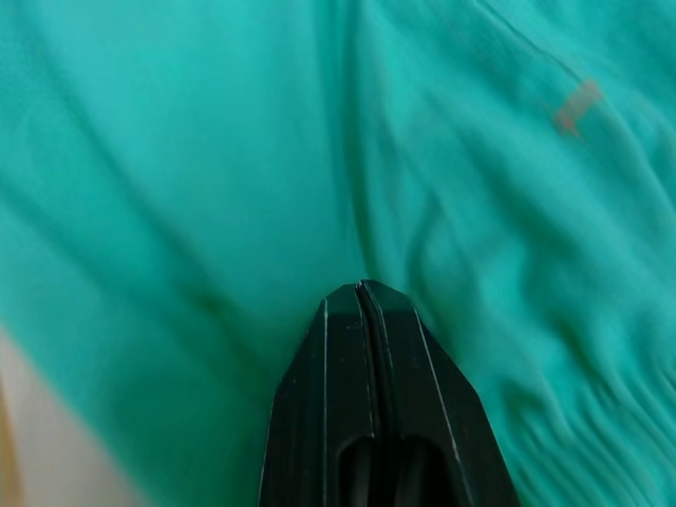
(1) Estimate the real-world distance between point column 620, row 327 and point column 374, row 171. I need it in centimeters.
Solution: I'd say 5.8 centimetres.
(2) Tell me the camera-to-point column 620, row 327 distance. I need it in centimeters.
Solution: Maybe 7.9 centimetres.
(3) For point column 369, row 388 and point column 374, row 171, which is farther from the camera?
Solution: I'd go with point column 374, row 171.
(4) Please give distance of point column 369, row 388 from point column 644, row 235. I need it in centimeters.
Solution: Somewhere around 5.8 centimetres.
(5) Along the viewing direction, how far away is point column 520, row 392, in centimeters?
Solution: Around 7.9 centimetres.
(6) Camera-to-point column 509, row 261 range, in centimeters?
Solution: Close to 8.4 centimetres.
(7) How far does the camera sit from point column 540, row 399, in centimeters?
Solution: 7.9 centimetres from the camera.
